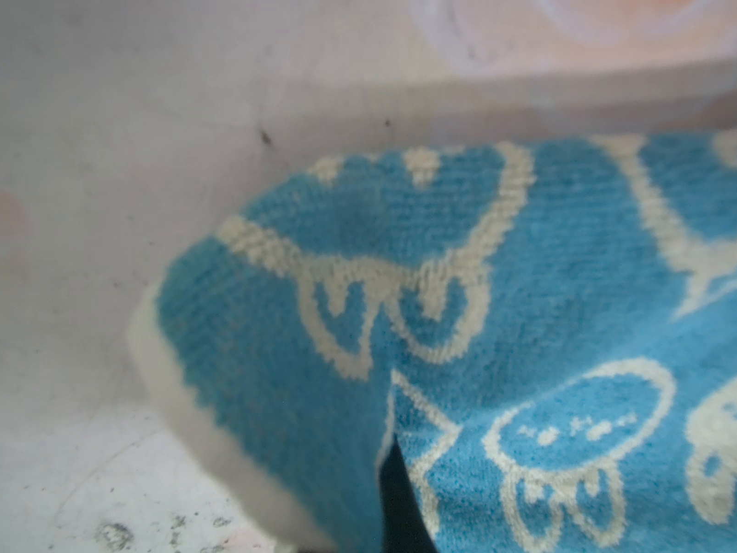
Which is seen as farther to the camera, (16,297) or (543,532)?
(543,532)

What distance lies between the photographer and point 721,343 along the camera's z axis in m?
0.069

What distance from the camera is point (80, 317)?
71 millimetres

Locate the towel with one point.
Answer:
[558,287]

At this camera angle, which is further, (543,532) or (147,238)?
(543,532)

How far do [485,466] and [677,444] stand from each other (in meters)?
0.056

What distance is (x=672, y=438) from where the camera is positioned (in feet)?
0.292

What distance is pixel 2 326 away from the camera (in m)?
0.070

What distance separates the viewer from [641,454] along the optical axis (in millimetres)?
92

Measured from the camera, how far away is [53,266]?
64 millimetres

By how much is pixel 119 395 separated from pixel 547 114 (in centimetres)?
11.9

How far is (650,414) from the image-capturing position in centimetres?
8.3

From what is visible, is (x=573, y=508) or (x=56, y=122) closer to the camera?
(x=56, y=122)

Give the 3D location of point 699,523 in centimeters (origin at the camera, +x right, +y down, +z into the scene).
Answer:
(10.1, 7.0, 9.8)

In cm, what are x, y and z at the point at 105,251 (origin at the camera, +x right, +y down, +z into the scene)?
(-5.4, -0.5, 6.4)

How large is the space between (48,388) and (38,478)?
39 mm

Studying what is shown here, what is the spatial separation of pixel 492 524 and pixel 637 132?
0.345 ft

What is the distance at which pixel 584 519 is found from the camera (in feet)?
0.321
